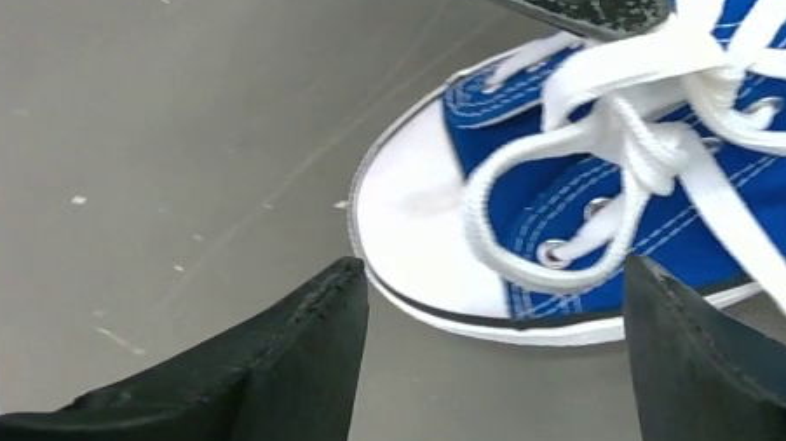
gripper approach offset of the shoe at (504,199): 4.0 centimeters
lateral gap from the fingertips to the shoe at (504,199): 0.3 centimeters to the right
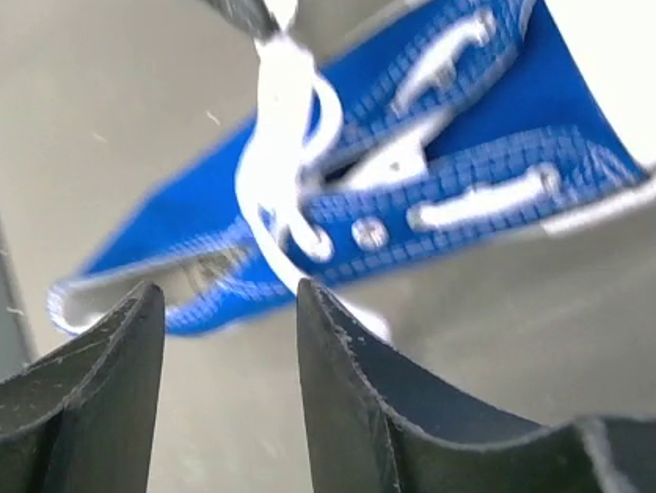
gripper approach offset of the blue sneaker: 5.7 centimeters
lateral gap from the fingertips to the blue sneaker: 8.4 centimeters to the right
